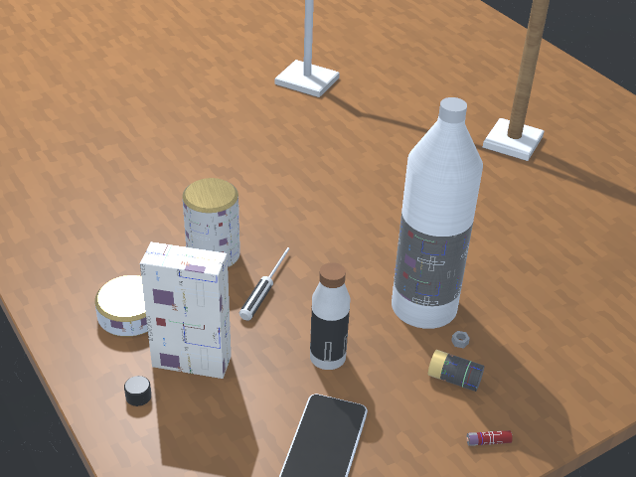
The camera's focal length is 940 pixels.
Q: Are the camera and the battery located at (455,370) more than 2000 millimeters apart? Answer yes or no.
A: no
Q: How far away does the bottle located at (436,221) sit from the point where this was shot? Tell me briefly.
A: About 1099 millimeters.
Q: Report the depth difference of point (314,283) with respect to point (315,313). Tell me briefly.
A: Point (314,283) sits 168 millimeters further back.
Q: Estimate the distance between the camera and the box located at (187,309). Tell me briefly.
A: Its depth is about 1069 millimeters.
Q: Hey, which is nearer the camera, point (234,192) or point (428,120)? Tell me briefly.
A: Point (234,192), by the look of it.
